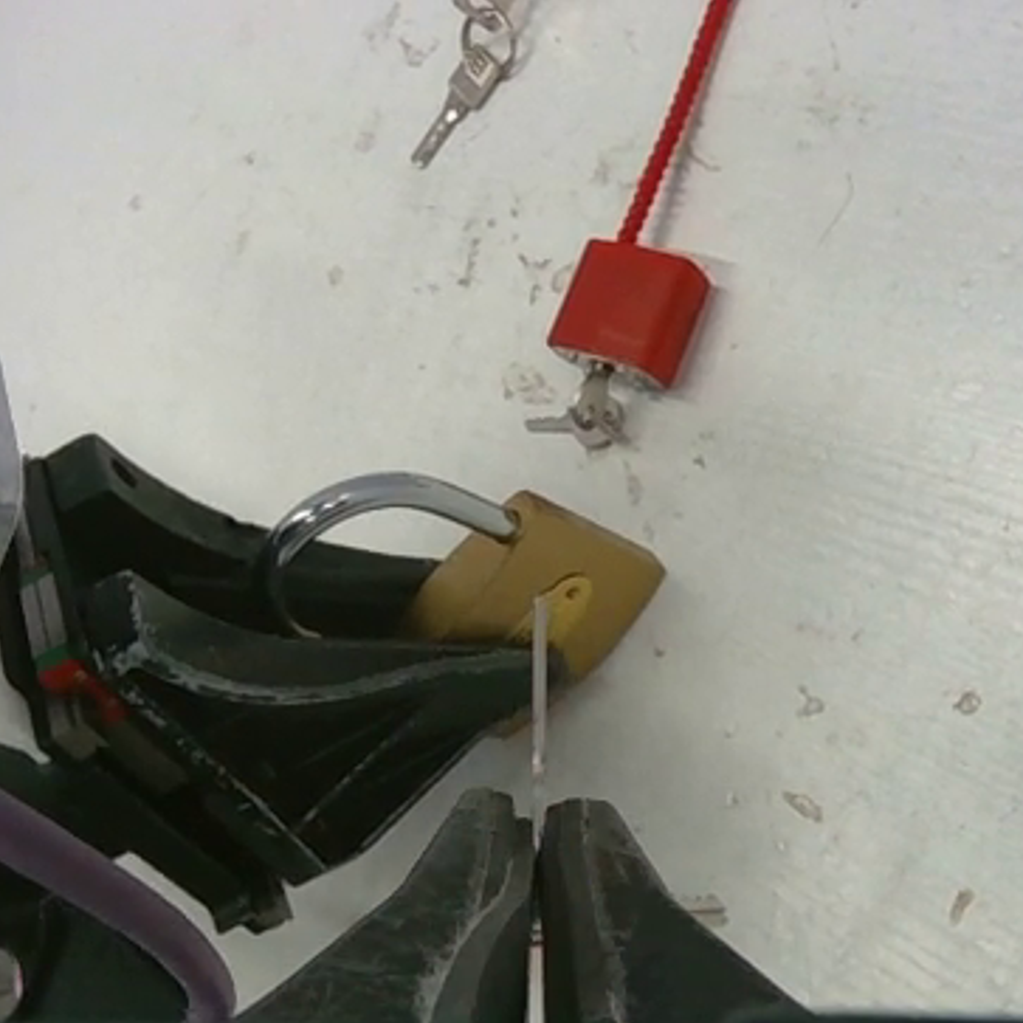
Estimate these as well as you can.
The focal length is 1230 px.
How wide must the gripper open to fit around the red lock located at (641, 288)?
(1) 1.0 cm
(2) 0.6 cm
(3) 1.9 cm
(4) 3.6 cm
4
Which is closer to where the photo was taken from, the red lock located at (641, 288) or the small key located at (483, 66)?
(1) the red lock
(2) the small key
1
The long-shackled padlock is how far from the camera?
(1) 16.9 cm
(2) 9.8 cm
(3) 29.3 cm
3
